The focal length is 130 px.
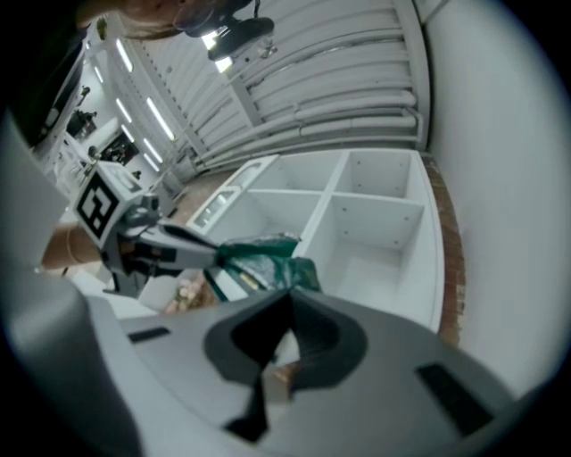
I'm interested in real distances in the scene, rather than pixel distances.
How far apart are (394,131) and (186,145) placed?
4178 mm

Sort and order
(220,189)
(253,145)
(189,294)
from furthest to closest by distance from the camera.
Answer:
(253,145)
(220,189)
(189,294)

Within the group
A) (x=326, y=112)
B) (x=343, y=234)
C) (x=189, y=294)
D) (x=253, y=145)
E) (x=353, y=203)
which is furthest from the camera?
(x=253, y=145)

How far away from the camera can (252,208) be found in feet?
2.146

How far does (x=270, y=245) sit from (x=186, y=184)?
438.7 cm

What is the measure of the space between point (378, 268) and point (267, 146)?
1.660 metres

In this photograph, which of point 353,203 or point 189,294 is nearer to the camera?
point 353,203

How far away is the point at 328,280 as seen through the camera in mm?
463

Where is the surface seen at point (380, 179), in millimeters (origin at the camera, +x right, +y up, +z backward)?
(421, 210, -538)

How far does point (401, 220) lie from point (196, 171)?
383.4 centimetres

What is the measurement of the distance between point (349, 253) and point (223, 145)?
2167 mm

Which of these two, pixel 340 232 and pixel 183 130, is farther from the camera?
pixel 183 130

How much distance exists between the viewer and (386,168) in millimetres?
482

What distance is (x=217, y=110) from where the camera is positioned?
165.0cm

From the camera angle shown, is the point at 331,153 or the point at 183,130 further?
the point at 183,130

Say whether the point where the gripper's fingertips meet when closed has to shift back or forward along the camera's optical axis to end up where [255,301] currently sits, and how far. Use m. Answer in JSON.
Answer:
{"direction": "back", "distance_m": 0.025}

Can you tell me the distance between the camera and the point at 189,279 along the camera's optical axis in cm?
64.2

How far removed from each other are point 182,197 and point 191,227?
8.525ft

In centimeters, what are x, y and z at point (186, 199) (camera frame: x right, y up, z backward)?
(-191.7, 48.2, -214.6)

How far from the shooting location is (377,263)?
42.9cm

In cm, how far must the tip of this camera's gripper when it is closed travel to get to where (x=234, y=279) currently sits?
8.2

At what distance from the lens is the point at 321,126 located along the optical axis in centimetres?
98.8

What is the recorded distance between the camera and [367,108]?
0.941 meters

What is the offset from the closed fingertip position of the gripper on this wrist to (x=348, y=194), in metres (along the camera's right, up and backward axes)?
(0.177, 0.143, -0.259)

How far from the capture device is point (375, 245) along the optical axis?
46.2 cm

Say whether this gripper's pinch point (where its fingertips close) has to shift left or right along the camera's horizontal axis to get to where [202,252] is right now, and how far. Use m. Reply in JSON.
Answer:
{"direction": "left", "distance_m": 0.101}

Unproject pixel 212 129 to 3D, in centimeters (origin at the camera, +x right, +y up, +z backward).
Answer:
(-144.9, 180.5, -203.4)
